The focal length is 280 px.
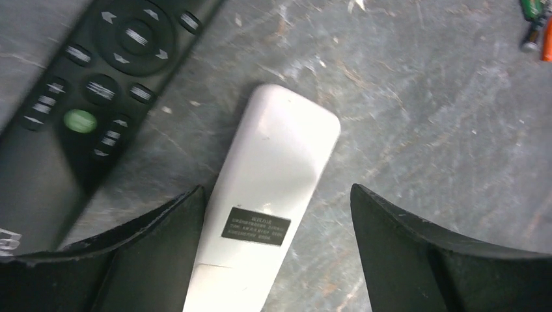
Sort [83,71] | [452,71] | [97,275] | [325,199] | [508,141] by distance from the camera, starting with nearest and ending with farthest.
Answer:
1. [97,275]
2. [83,71]
3. [325,199]
4. [452,71]
5. [508,141]

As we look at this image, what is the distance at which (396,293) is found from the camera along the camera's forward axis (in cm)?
9.0

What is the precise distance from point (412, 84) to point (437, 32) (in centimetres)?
3.9

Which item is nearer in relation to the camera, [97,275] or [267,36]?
[97,275]

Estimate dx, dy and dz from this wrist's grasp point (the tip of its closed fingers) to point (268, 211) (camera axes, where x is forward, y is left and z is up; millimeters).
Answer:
(3, 5, -11)

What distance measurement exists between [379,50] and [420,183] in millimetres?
115

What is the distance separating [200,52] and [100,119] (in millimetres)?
53

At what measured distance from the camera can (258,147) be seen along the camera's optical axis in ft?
0.460

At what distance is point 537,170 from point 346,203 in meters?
0.262

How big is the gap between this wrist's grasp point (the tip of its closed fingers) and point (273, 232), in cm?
2.5

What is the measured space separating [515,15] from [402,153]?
0.148 metres

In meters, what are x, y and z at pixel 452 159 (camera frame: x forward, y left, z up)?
(0.238, -0.147, -0.002)

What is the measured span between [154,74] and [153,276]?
78 millimetres

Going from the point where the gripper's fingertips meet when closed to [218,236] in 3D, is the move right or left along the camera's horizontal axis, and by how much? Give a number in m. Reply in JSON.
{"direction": "left", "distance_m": 0.030}

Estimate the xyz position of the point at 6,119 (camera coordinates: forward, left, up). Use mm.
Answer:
(104, 102, 14)

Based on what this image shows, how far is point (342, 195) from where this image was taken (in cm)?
19.6

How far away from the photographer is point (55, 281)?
50 millimetres

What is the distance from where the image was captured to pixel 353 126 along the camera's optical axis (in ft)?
0.605

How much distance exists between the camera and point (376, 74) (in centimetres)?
18.1

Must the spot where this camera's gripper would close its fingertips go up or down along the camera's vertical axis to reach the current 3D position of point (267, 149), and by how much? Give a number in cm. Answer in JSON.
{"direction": "up", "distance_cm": 2.3}

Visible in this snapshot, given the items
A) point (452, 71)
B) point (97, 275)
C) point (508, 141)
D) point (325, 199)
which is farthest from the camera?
point (508, 141)

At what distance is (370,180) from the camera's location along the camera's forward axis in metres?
0.203

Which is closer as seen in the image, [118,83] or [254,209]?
[118,83]

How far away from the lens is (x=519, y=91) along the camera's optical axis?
25.5 centimetres

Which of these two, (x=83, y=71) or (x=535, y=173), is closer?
(x=83, y=71)

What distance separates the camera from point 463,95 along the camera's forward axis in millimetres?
223

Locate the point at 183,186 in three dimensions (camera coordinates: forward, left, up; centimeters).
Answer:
(14.7, 5.1, -1.5)
